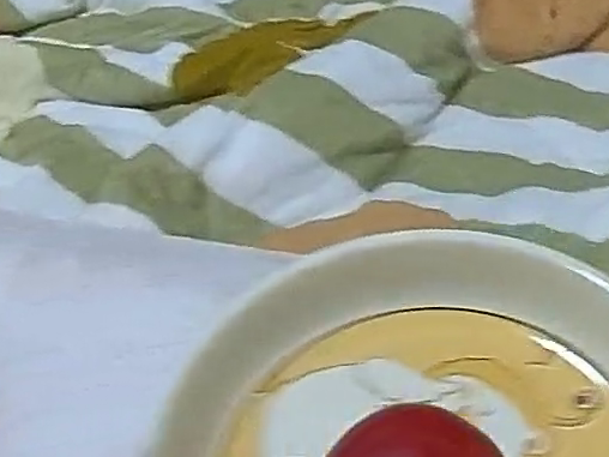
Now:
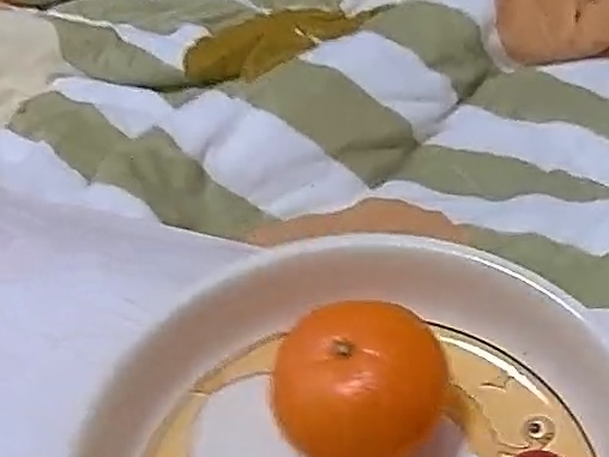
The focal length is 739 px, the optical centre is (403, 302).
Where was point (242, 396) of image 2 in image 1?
[301, 394]
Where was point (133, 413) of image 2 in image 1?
[202, 417]
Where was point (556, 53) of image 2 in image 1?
[535, 49]
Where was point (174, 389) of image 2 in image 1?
[237, 391]
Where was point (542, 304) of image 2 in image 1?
[579, 285]
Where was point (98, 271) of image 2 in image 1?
[138, 285]
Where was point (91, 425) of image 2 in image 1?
[166, 431]
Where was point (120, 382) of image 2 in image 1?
[188, 387]
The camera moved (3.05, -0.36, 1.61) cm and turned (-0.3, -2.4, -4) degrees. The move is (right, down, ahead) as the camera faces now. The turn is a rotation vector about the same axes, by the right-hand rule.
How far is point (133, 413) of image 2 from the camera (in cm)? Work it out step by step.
In image 1: (202, 417)
Lens distortion: too large to triangulate
Estimated depth: about 24.8 cm
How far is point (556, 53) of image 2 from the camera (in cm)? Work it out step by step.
In image 1: (535, 49)
Lens distortion: too large to triangulate
Estimated depth: about 72.1 cm
